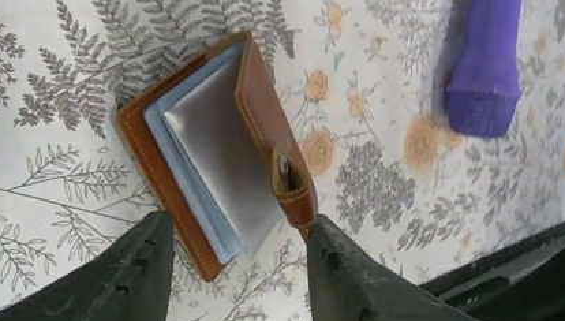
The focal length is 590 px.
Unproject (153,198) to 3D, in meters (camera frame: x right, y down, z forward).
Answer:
(-0.063, 0.018, 0.282)

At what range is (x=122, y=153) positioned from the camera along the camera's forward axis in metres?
0.27

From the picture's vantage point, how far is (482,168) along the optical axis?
0.49m

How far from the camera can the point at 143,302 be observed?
0.10 m

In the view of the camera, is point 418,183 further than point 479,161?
No

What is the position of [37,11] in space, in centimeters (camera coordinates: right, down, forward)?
(-10.0, -6.1, 23.1)

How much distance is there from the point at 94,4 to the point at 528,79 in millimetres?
400

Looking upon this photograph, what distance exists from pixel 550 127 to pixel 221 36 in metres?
0.39

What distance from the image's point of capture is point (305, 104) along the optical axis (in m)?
0.34

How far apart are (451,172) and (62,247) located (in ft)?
1.00

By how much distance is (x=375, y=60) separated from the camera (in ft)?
1.24

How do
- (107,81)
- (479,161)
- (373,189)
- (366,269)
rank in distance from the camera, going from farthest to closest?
(479,161), (373,189), (107,81), (366,269)

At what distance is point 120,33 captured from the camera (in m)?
0.26

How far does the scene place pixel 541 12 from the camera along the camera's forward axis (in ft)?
1.69

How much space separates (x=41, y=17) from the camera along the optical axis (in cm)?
23.2

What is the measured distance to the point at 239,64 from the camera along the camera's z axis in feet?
0.92

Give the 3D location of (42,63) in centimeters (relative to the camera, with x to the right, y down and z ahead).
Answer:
(-9.9, -4.0, 23.6)

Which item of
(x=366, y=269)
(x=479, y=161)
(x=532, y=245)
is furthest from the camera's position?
(x=532, y=245)

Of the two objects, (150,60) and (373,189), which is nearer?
(150,60)

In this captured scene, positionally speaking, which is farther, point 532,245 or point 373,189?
point 532,245

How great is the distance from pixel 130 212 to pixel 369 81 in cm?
17.9

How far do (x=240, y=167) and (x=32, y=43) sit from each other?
0.387ft

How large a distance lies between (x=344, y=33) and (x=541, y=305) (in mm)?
197
